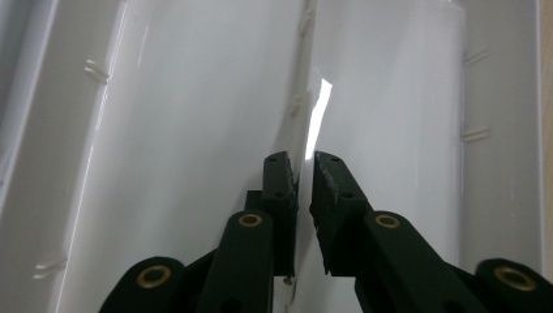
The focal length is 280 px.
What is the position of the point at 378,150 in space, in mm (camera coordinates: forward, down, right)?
(131, -3, 47)

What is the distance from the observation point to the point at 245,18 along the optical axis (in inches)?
5.26

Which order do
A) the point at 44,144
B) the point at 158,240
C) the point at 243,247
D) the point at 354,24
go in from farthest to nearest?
the point at 354,24 → the point at 158,240 → the point at 44,144 → the point at 243,247

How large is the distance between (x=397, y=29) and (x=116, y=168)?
0.488 ft

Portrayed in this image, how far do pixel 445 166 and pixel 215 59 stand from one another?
0.387ft

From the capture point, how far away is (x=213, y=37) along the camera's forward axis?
131 mm

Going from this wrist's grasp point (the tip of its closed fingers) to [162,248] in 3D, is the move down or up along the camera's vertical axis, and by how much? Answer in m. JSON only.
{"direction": "down", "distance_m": 0.031}

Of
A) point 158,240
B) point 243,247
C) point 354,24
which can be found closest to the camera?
point 243,247

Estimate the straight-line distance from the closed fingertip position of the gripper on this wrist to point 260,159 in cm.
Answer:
2.3

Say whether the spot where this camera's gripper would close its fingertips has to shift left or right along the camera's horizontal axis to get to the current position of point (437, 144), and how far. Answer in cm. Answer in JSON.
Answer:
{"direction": "right", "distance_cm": 6.6}

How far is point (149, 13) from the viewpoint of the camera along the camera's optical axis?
13.1 cm

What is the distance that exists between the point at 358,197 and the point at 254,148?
6.4 centimetres

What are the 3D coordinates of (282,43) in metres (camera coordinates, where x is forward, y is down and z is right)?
(0.135, -0.054, 0.003)

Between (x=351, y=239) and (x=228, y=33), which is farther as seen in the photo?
(x=228, y=33)

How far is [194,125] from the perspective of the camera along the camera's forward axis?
0.13 m

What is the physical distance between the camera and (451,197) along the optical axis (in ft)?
0.42

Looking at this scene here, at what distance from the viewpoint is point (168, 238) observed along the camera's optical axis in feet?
0.39

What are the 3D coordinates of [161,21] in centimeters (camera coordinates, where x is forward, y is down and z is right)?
(13.0, -6.3, -5.3)

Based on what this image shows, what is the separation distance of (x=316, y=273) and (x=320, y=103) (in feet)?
0.24

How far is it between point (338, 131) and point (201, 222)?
7.4 cm

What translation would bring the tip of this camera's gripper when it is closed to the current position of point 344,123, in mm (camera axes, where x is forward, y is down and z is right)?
(19, -23, 22)

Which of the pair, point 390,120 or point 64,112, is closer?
point 64,112

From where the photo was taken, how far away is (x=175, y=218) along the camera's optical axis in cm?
12.1

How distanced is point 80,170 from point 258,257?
0.326 ft

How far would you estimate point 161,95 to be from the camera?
12.6cm

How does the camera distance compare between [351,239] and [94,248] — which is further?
[94,248]

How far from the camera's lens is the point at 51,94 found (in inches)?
3.86
